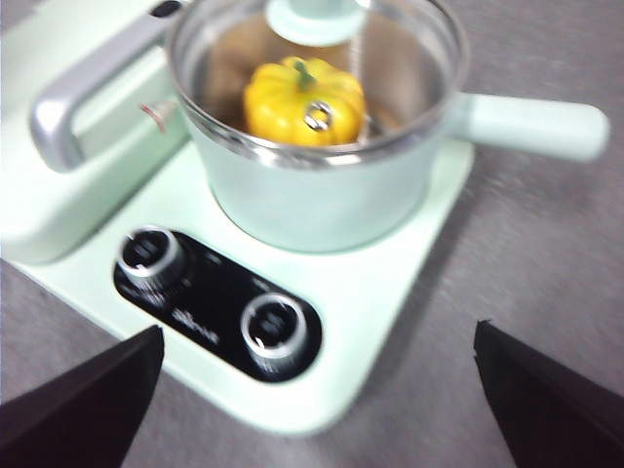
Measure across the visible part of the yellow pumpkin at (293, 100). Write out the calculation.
Real size: about 7.8 cm
Endpoints: (244, 96), (365, 106)
Size in the image = sqrt((365 - 244)^2 + (106 - 96)^2) = 121 px
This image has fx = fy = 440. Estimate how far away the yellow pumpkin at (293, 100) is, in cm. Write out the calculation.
Depth = focal length * real size / size in the image = 440 * 7.8 / 121 = 28.4 cm
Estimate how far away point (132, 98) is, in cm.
28.5
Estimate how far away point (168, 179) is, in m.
0.30
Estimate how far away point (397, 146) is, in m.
0.21
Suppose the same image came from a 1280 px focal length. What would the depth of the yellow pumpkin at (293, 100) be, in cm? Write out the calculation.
Depth = focal length * real size / size in the image = 1280 * 7.8 / 121 = 82.5 cm
